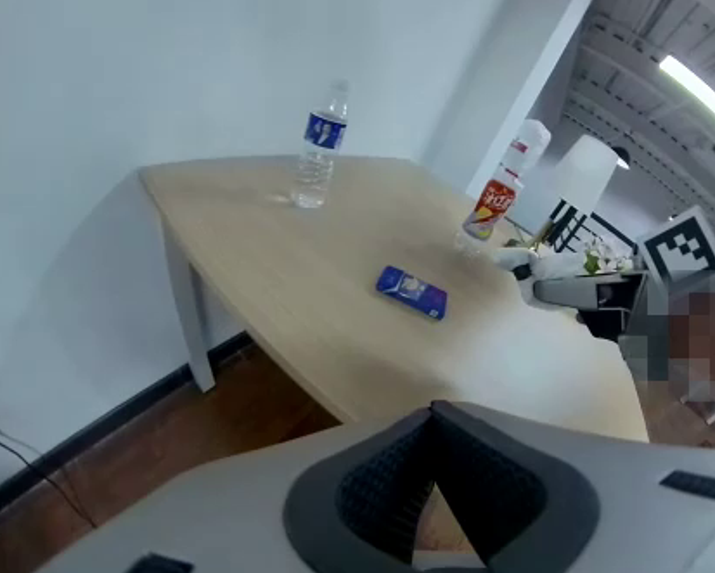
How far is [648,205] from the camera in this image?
304.6cm

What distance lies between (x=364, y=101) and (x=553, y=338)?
808 millimetres

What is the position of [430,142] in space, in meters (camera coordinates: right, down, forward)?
(0.335, -0.723, 1.155)

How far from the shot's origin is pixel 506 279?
0.511 meters

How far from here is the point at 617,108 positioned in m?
2.530

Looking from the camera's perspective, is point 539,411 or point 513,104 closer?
point 539,411

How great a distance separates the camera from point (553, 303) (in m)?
0.218

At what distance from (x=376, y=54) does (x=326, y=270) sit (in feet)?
2.178

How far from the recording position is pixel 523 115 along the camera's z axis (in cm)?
119.3

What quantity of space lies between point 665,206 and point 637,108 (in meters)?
2.292

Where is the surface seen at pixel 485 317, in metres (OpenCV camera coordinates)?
(0.205, 0.053, 0.385)

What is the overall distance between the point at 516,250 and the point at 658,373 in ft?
0.665

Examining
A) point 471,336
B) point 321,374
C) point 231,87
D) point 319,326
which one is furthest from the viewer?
point 231,87

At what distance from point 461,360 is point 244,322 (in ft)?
0.828

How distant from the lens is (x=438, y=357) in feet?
0.978

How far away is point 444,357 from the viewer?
299 millimetres

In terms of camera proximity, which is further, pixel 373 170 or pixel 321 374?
pixel 373 170

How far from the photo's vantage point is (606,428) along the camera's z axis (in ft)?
0.832

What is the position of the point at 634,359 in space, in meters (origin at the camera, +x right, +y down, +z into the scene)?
(0.255, 0.077, 0.155)

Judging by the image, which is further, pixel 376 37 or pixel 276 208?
pixel 376 37

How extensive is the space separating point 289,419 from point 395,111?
3.765 ft

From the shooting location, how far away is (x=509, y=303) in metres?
0.438

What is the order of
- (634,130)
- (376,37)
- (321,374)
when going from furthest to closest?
(634,130)
(376,37)
(321,374)
